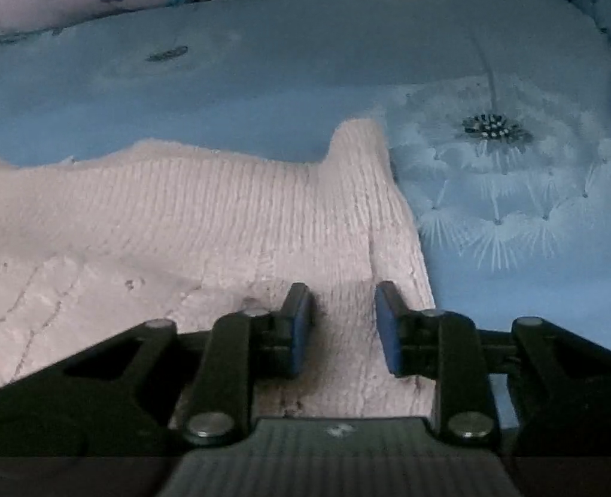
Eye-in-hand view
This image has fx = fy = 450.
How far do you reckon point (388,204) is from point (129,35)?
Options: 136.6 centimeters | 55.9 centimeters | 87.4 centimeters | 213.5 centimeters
55.9 centimeters
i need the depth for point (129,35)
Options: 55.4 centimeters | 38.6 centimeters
55.4 centimeters
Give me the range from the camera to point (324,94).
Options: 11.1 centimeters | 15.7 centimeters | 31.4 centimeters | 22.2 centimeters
31.4 centimeters
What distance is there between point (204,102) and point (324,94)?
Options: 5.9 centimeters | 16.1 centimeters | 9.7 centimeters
9.7 centimeters
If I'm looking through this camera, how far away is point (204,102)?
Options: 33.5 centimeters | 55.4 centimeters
33.5 centimeters
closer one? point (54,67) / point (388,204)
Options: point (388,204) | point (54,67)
point (388,204)
